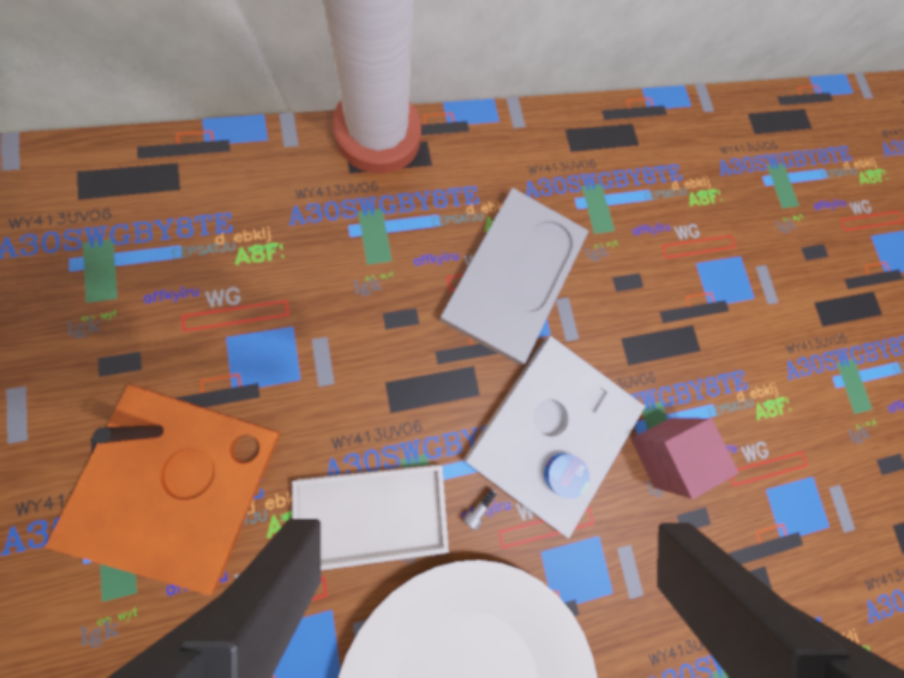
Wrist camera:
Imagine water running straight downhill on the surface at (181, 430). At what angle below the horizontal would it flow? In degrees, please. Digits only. 0
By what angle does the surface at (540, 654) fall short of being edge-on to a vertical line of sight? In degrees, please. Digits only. 70
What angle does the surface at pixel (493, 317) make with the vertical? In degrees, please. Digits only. 90
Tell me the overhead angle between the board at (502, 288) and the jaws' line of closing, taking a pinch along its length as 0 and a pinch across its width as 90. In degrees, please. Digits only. 63
